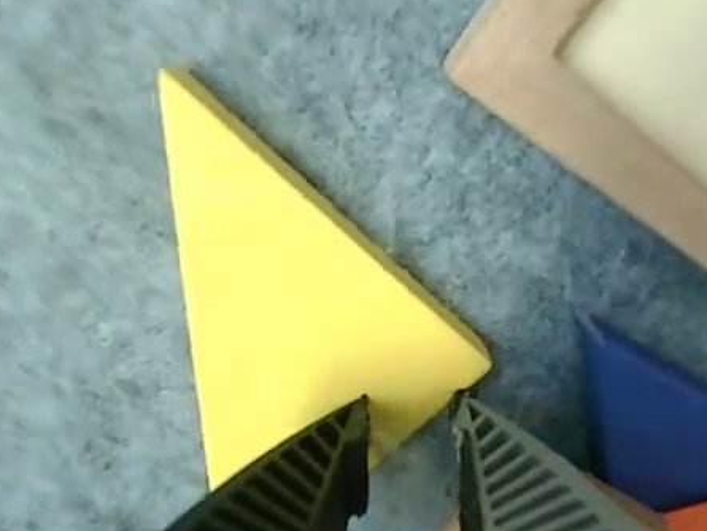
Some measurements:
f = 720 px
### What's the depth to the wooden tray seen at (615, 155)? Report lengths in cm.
That's 9.9 centimeters.

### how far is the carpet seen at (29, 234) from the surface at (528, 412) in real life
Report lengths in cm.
Roughly 8.7 centimeters.

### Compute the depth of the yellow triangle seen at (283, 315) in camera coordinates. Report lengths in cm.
Roughly 11.0 centimeters from the viewpoint.

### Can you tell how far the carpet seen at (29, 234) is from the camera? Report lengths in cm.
11.0 centimeters or so.

